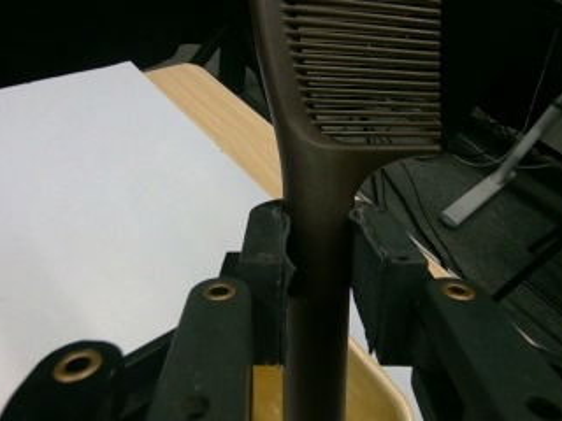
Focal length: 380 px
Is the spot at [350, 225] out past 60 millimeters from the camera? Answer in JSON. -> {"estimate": true}
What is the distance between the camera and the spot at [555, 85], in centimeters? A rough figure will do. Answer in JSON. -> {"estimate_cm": 131}
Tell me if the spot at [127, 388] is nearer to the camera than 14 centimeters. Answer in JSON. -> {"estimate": true}
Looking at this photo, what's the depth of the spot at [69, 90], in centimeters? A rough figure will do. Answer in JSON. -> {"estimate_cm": 43}
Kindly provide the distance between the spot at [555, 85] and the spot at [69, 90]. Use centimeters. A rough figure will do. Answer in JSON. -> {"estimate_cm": 152}
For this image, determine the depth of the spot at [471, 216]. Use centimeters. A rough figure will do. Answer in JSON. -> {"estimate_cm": 137}
